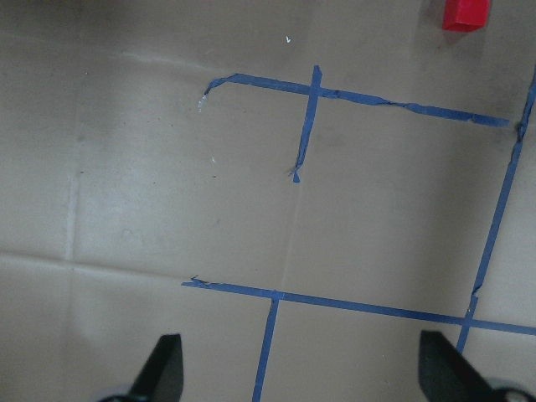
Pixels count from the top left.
Aligning the TCP with the red block requires a shift to the right.
Viewed through the wrist-mounted camera, the red block is displaced vertically from the gripper's boresight by 8.4 inches up.
The fingertips would draw even with the red block after a forward move of 9.6 inches.
